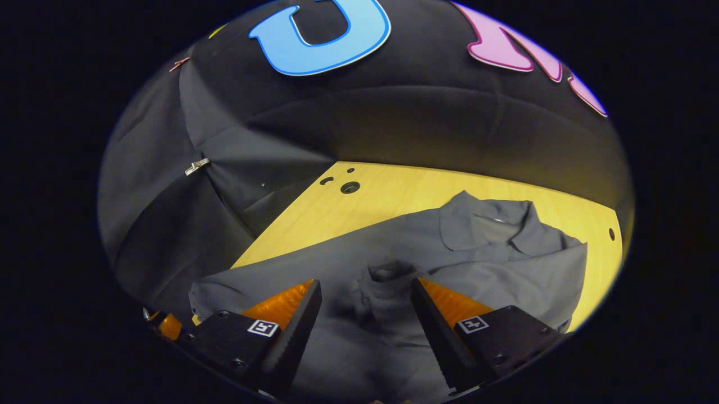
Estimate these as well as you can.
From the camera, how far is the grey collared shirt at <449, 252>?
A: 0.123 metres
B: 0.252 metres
B

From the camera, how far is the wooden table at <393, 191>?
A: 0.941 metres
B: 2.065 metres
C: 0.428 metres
C

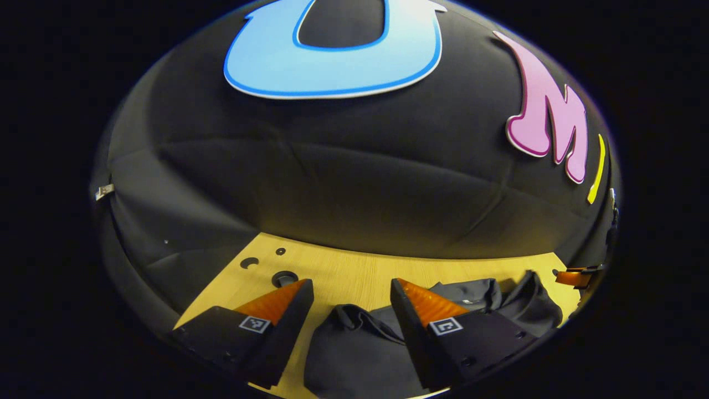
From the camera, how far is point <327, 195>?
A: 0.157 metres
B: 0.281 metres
B

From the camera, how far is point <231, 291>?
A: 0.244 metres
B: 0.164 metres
A

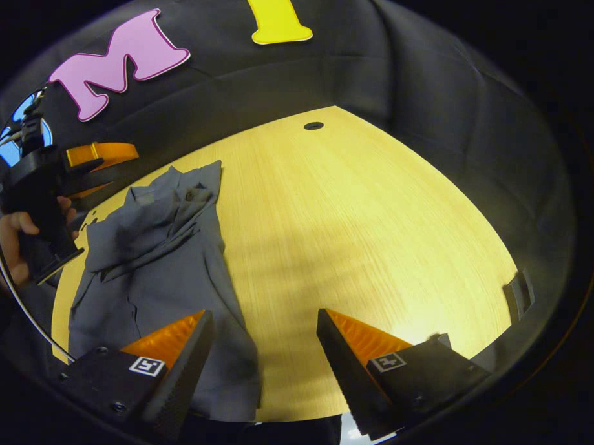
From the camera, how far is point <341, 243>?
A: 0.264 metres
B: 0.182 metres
A

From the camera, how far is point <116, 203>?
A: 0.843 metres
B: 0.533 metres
B

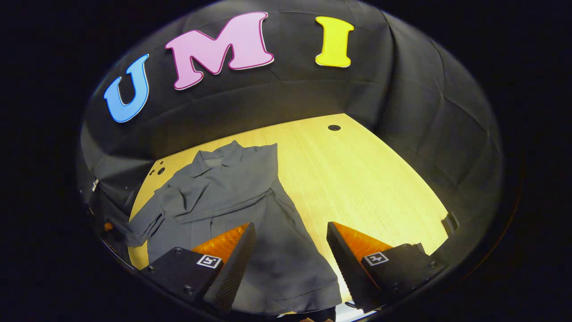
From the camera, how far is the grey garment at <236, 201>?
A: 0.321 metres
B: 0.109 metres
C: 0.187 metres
A

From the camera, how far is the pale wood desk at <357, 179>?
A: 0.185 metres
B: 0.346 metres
B

